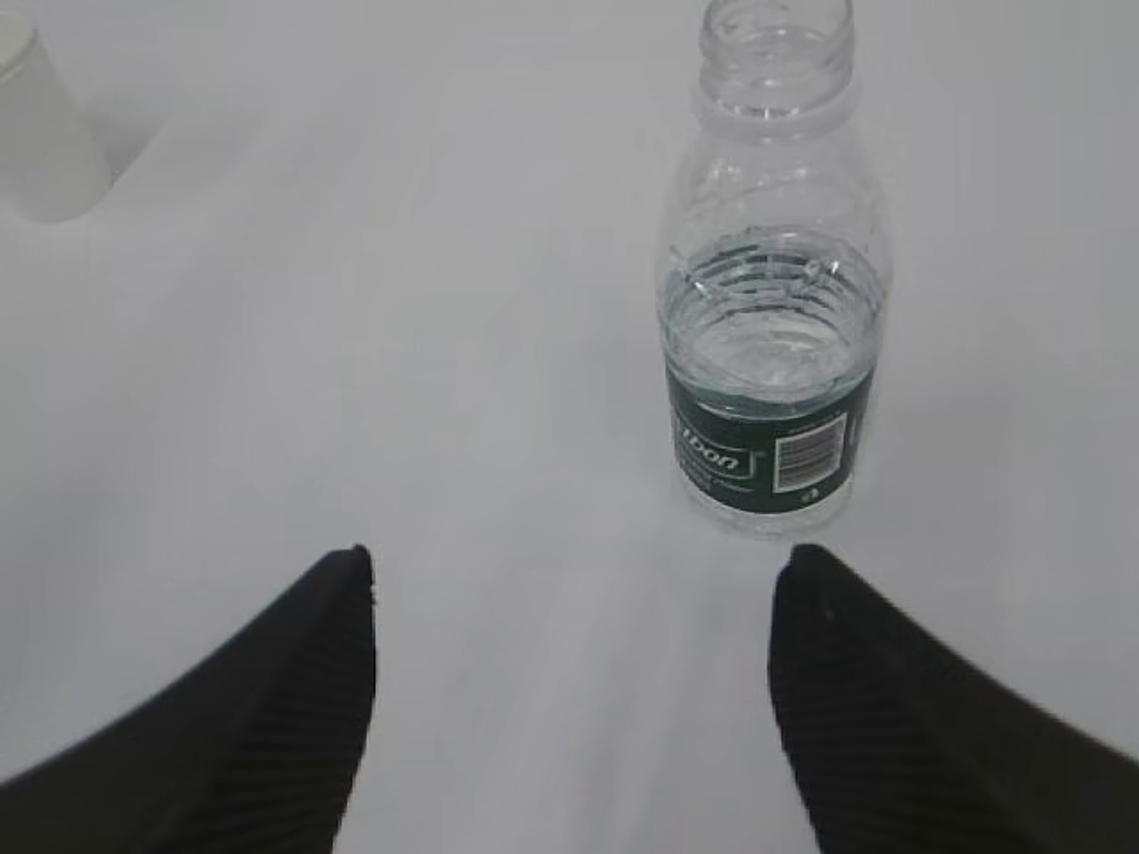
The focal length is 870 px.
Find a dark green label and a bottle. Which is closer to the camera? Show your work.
Dark green label: at (760, 467), depth ≈ 24.5 cm
Bottle: at (776, 271), depth ≈ 20.5 cm
Depths: 20.5 < 24.5
Closer: bottle
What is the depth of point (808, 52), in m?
0.167
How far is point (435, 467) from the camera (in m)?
0.328
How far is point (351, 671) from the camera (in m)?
0.108
